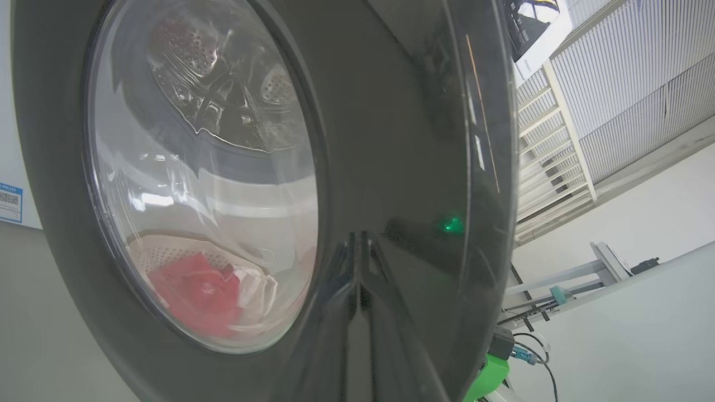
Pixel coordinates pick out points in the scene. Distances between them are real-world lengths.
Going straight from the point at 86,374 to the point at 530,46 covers 0.901 m.
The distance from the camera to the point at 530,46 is 0.395 m.
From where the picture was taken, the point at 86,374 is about 0.440 m away.
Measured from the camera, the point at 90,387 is 0.432 m away.
